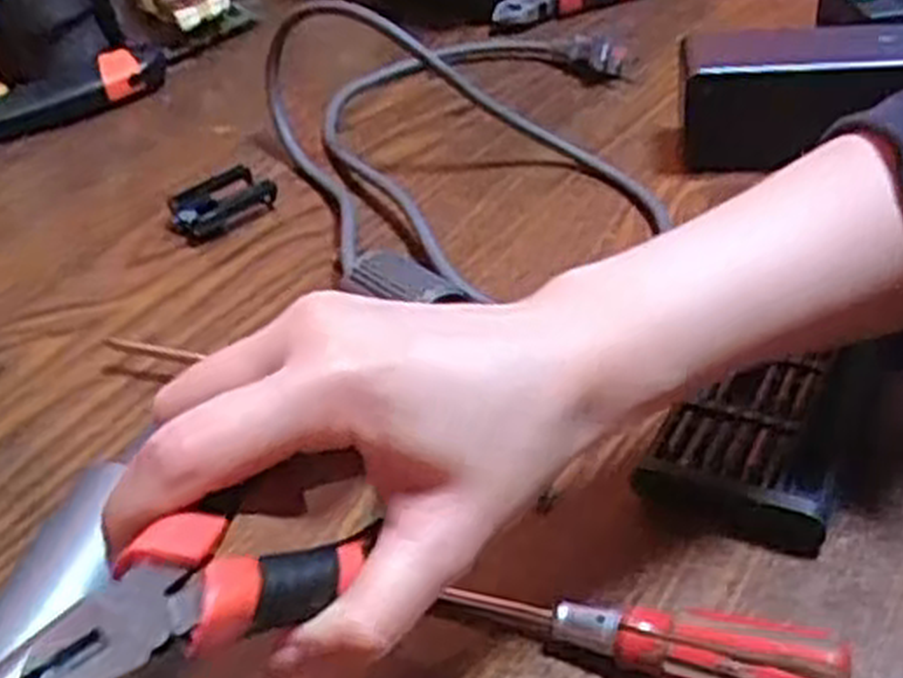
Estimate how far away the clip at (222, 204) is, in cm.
52.1
